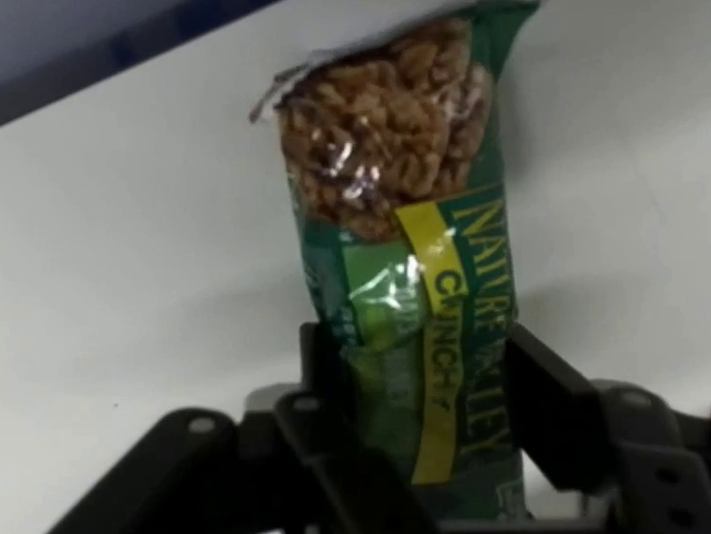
The green packet at pixel (x=405, y=268) has a depth from the camera of 14.1 cm.
The depth at the surface at (x=438, y=268) is 14.2 cm.
Weighing the surface at (x=448, y=177) against the surface at (x=308, y=414) for camera distance, the nearer is the surface at (x=308, y=414).
Between the green packet at pixel (x=405, y=268) and the surface at (x=438, y=268), the distance is 0.6 cm.
Between the surface at (x=347, y=323) and the surface at (x=458, y=475), the distance is 4.0 cm.
The distance from the camera to the surface at (x=347, y=323) is 14.5 cm.
The depth of the surface at (x=455, y=437) is 14.8 cm.
